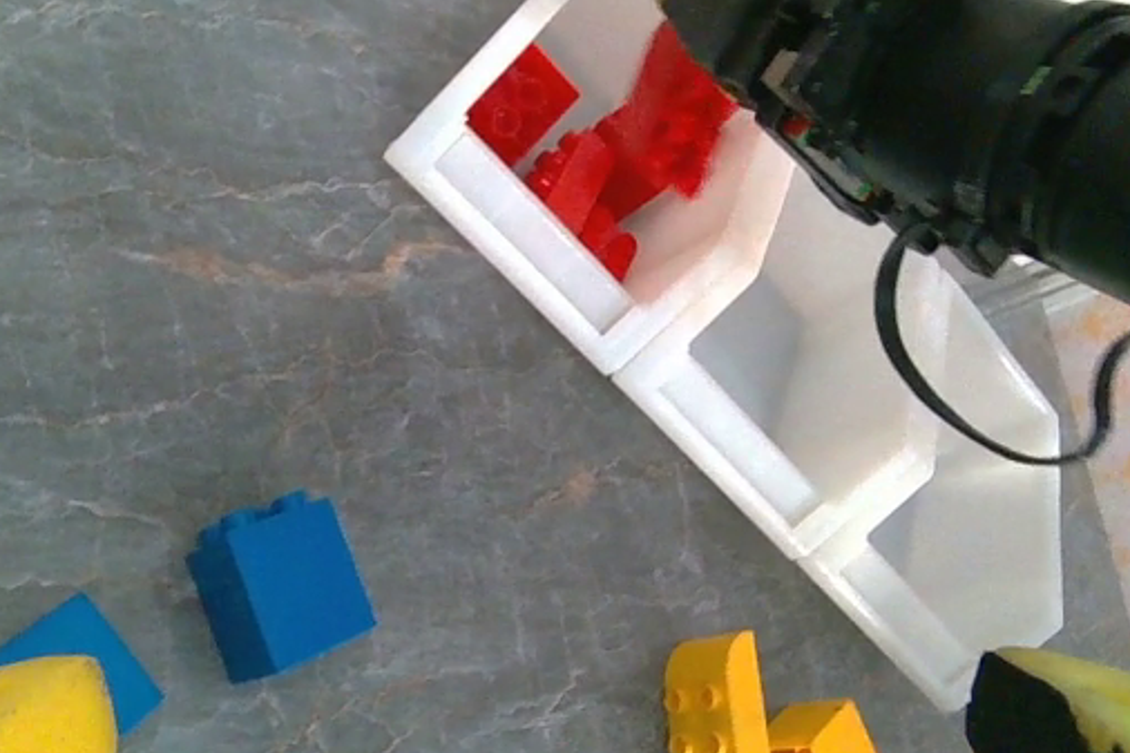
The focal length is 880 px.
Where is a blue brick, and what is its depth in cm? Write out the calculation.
Location: (278, 577)
Edge pixels: (251, 512), (307, 660)
Span in pixels = √((307 - 251)² + (660 - 512)²) = 158 px
True span ≈ 4.1 cm
Distance from the camera = focal length · true span / span in pixels = 880 · 4.1 / 158 = 22.8 cm
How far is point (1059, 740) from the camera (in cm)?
7.6
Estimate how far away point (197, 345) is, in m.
0.271
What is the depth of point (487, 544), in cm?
31.3
